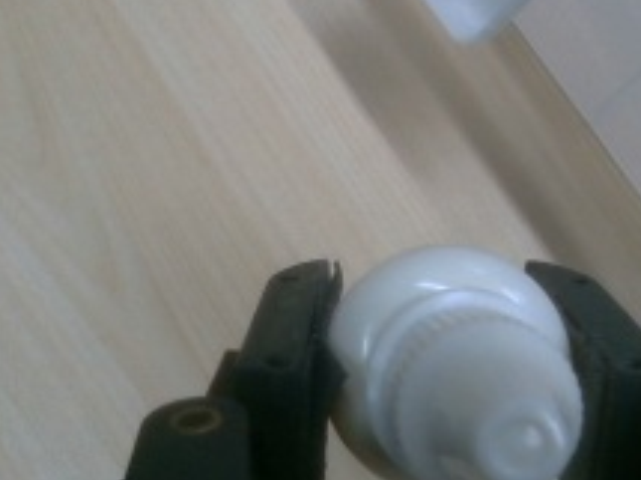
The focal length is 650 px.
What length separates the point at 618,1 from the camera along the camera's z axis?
19.9 cm

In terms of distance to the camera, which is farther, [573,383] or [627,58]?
[627,58]

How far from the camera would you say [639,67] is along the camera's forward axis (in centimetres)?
20.0

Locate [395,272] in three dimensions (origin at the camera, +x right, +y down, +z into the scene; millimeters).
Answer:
(10, 4, 84)

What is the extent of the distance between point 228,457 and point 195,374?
0.458 feet

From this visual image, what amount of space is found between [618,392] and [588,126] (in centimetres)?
15.1

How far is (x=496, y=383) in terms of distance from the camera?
0.065 m

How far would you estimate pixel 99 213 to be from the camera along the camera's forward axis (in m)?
0.205

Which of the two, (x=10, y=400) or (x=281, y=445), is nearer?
(x=281, y=445)

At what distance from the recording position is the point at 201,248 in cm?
20.3

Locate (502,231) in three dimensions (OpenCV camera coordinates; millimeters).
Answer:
(57, -3, 201)

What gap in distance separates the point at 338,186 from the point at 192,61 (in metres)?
0.061

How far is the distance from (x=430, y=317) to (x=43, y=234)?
164mm

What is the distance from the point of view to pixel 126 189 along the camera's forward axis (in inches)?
8.11

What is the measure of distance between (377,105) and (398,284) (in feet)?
0.438

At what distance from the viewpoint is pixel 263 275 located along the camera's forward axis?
0.661 feet

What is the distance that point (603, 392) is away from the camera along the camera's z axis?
0.238 feet

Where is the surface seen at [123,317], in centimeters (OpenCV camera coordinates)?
(-6.0, 2.4, 20.1)

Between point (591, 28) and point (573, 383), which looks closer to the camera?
point (573, 383)

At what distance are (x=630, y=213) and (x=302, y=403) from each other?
0.536 feet

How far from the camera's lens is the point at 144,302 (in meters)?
0.202
